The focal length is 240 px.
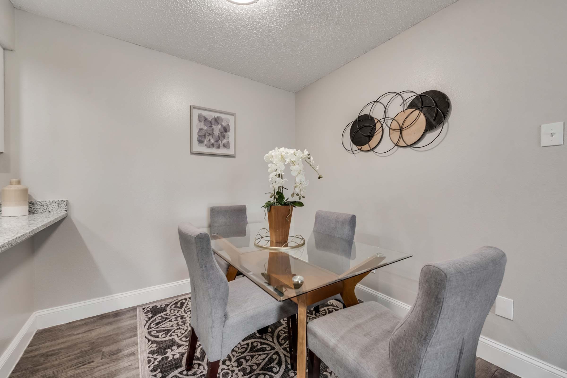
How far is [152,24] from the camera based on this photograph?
1954 mm

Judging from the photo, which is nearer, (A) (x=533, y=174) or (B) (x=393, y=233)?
(A) (x=533, y=174)

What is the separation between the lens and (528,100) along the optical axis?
1419mm

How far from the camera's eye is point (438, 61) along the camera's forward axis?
1822mm

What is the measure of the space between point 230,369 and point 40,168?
2.09 m

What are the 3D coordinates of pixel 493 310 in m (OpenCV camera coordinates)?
(1.38, 0.80, 1.54)

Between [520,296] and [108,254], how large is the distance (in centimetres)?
312

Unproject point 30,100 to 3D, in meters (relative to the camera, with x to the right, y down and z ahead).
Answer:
(-1.97, -0.69, 1.83)

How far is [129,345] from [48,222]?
1.00 meters

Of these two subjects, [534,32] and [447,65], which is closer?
[534,32]

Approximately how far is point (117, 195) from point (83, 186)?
0.84 feet

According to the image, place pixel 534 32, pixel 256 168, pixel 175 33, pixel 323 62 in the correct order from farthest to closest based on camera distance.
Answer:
pixel 256 168 → pixel 323 62 → pixel 175 33 → pixel 534 32

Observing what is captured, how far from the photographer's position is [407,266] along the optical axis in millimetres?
2025

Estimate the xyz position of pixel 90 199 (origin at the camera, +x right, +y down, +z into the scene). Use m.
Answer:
(-1.68, 0.09, 2.04)

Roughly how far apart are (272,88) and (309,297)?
2700mm

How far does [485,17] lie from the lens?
62.4 inches

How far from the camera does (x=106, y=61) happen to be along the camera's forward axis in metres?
2.10

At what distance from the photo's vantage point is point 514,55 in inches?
57.6

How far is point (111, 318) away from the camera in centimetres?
202

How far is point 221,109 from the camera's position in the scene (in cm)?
272

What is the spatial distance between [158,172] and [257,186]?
1.13m

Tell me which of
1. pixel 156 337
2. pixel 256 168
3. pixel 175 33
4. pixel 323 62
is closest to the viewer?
pixel 156 337

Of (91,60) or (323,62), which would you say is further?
(323,62)
